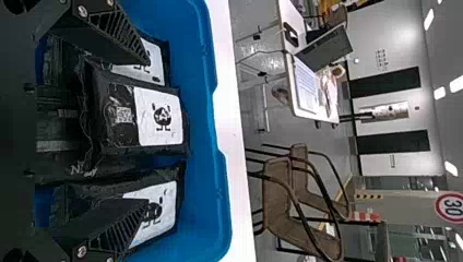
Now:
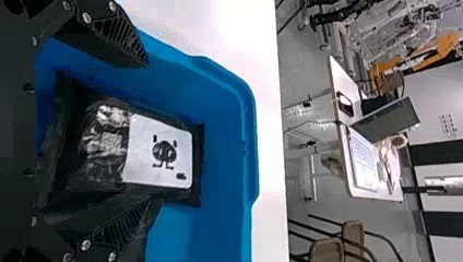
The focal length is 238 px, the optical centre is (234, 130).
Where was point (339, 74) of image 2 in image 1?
[285, 6]
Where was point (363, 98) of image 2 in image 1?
[307, 30]
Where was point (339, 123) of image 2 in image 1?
[285, 53]
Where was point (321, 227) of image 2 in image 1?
[273, 151]
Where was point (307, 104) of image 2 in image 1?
[257, 36]
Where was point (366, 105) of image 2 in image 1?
[310, 37]
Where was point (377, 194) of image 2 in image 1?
[316, 116]
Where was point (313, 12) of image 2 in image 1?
out of view
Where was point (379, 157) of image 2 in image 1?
[320, 85]
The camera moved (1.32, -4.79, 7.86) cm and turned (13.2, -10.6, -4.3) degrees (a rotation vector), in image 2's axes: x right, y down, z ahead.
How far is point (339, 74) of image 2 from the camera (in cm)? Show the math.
Same point in image 1: (285, 6)
Lens distortion: small
Corrected for the turn = (285, 6) rotated by (-13.2, 10.6, 4.3) degrees = (334, 70)
Parallax in x = 334 - 339 = -5 px, too small to triangulate
Estimated depth ~ 106.1 cm
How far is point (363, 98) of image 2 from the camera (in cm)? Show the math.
Same point in image 1: (307, 30)
Lens distortion: small
Corrected for the turn = (307, 30) rotated by (-13.2, 10.6, 4.3) degrees = (358, 92)
Parallax in y = 92 - 98 = -6 px, too small to triangulate
Estimated depth ~ 131.3 cm
